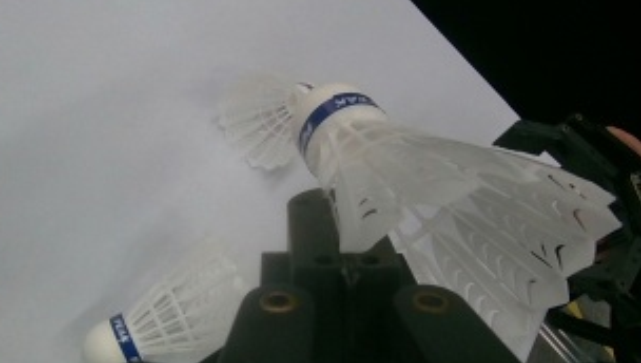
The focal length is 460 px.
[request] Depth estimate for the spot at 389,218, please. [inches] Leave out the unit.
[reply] 3.7
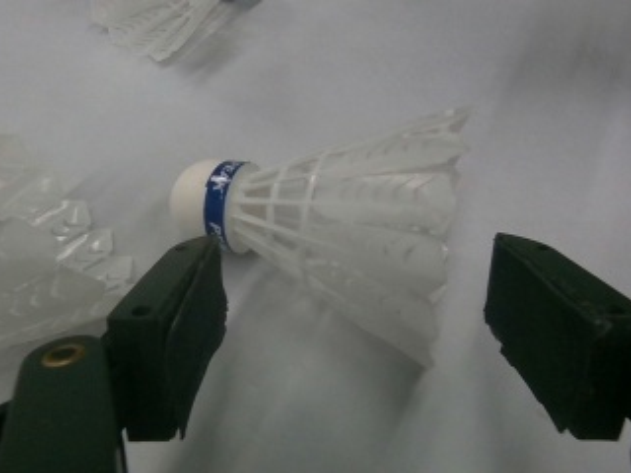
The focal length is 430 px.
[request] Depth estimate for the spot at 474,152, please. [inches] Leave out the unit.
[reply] 6.7
